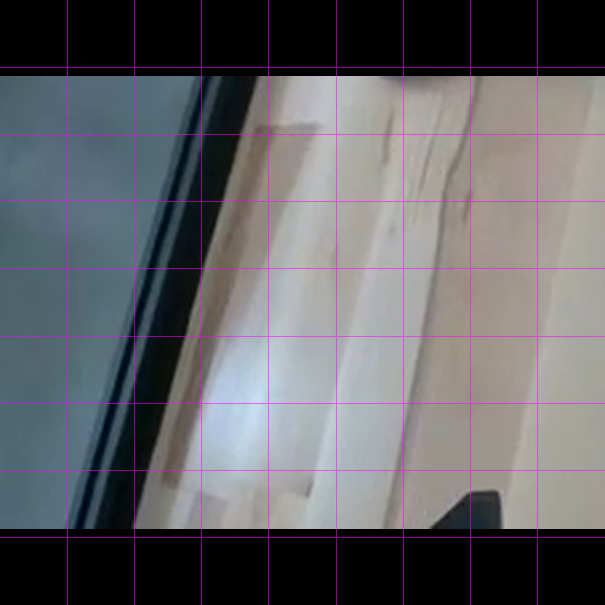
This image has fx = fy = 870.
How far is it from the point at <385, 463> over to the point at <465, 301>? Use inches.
The straight-line distance between the point at <385, 463> and the point at <465, 301> is 2.7 inches.
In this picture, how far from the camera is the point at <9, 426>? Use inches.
The z-distance from the camera to the point at <9, 426> is 85.6 inches.
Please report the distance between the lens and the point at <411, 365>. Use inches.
As far as I can tell, the point at <411, 365> is 13.1 inches from the camera.
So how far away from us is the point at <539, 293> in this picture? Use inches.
The point at <539, 293> is at a depth of 12.0 inches.
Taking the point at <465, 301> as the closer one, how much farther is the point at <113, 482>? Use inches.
Relative to the camera, the point at <113, 482> is deeper than the point at <465, 301> by 3.2 inches.
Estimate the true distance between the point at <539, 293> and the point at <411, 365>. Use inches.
The estimated distance from the point at <411, 365> to the point at <539, 293> is 2.3 inches.
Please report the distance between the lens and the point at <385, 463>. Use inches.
From the lens, the point at <385, 463> is about 12.9 inches away.
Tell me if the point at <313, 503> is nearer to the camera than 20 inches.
yep
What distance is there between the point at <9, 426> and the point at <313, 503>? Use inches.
Between the point at <9, 426> and the point at <313, 503>, the distance is 77.0 inches.
